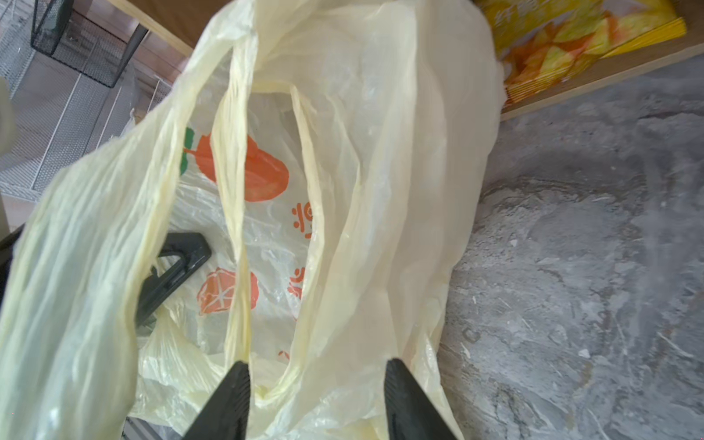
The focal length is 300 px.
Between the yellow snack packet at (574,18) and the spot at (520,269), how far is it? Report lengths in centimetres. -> about 19.7 centimetres
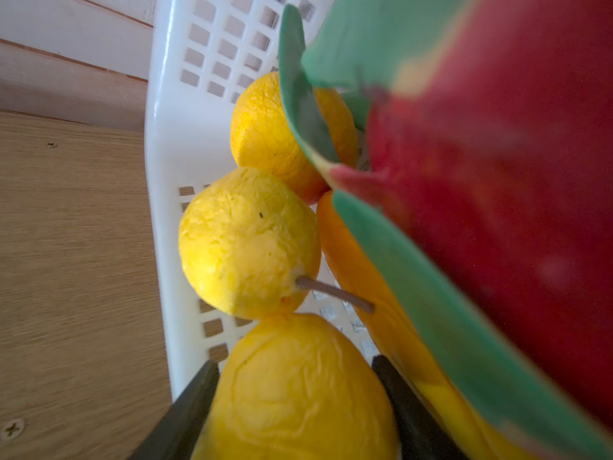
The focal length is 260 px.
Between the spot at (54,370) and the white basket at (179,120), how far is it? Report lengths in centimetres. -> about 14.0 centimetres
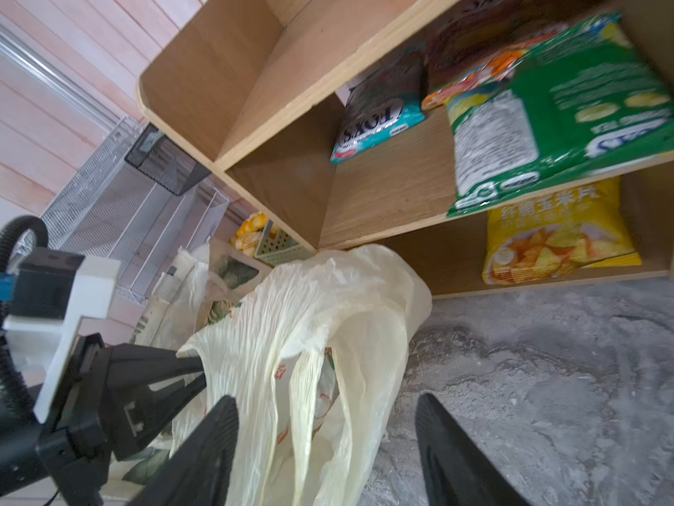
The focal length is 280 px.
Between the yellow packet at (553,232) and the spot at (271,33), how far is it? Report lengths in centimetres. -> about 40.5 centimetres
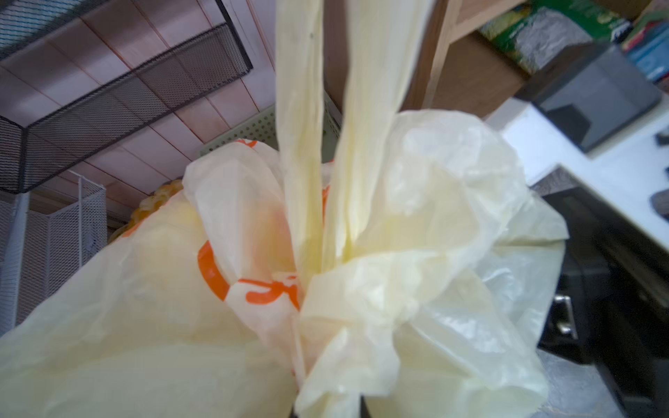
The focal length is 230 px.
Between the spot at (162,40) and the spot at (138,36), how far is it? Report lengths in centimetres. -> about 2.9 centimetres
